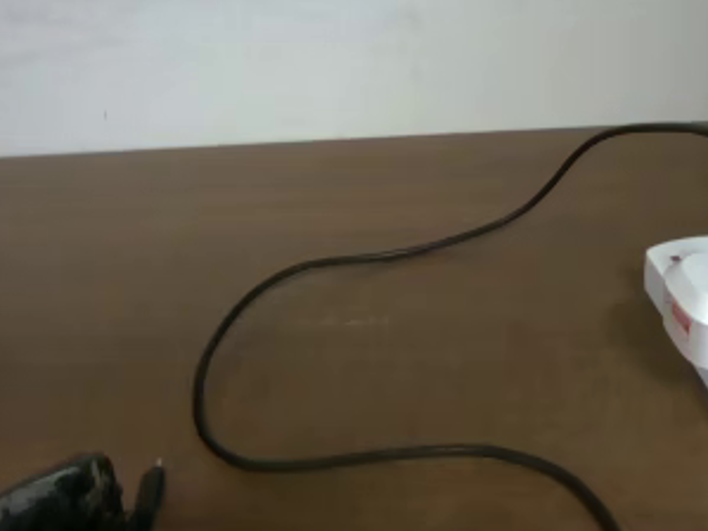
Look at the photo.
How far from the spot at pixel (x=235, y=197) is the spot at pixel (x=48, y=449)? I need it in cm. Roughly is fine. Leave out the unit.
24

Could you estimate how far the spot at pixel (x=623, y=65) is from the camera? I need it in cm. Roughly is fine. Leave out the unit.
56

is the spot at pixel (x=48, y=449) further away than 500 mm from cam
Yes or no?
no

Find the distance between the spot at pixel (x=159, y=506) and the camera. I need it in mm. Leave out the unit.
340

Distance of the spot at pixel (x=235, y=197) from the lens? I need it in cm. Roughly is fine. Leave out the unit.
58

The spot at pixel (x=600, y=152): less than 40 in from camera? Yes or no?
yes

